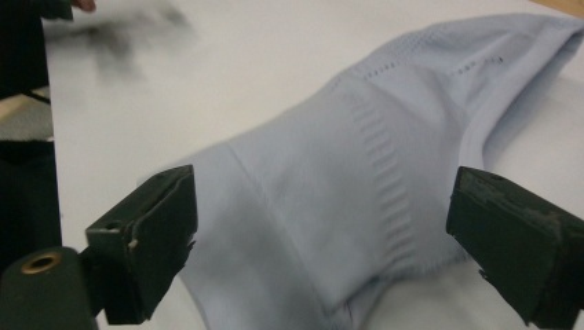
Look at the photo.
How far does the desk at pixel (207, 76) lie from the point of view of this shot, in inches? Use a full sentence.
The distance between the lens and the desk at pixel (207, 76) is 12.4 inches.
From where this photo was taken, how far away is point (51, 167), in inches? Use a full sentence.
Seen from the camera, point (51, 167) lies at a depth of 11.1 inches.
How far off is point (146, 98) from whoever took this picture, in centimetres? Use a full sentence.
The range from the camera to point (146, 98) is 30.2 centimetres.
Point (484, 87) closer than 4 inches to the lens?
no
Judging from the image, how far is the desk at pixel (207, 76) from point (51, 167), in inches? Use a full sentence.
As the crow flies, the desk at pixel (207, 76) to point (51, 167) is 6.8 inches.
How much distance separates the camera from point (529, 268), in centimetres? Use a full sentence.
From the lens, point (529, 268) is about 6.6 centimetres away.
